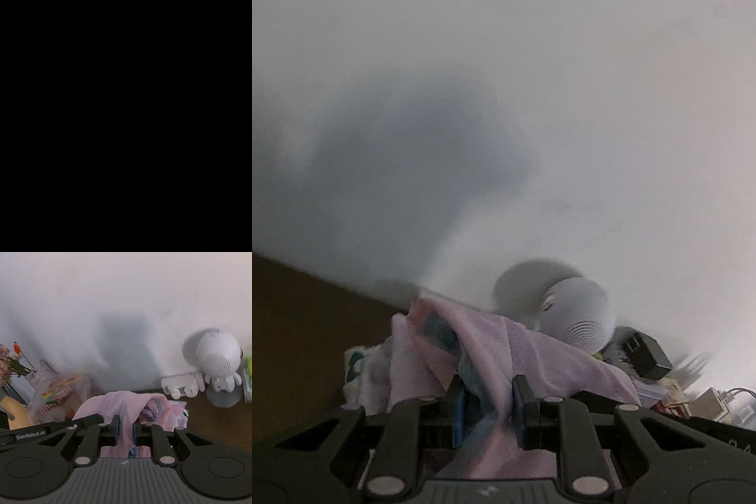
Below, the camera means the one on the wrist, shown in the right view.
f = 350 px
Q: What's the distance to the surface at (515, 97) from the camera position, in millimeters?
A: 266 mm.
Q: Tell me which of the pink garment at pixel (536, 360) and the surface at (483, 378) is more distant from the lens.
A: The pink garment at pixel (536, 360).
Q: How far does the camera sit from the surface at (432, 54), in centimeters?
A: 24 cm.
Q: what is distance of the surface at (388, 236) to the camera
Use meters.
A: 0.30 m.
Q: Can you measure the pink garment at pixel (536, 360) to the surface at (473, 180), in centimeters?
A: 18 cm.
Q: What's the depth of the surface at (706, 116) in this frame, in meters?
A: 0.30 m.
